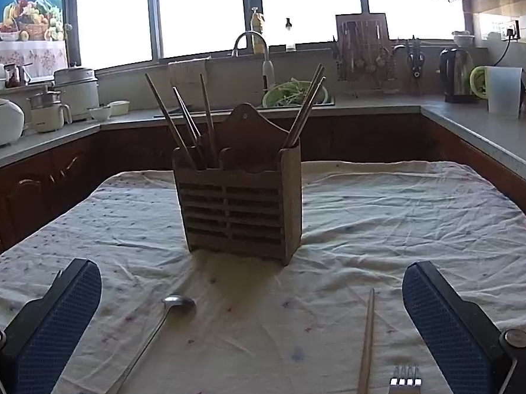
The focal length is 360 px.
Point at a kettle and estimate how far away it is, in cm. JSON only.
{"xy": [455, 77], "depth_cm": 129.2}
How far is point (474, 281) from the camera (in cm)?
31.8
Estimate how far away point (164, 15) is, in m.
2.231
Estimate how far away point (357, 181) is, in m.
0.667
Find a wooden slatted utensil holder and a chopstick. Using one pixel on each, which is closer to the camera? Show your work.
Wooden slatted utensil holder: at (240, 207), depth ≈ 42.8 cm
Chopstick: at (360, 388), depth ≈ 22.2 cm
Depths: 22.2 < 42.8
Answer: chopstick
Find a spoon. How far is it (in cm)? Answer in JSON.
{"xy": [140, 355], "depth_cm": 27.8}
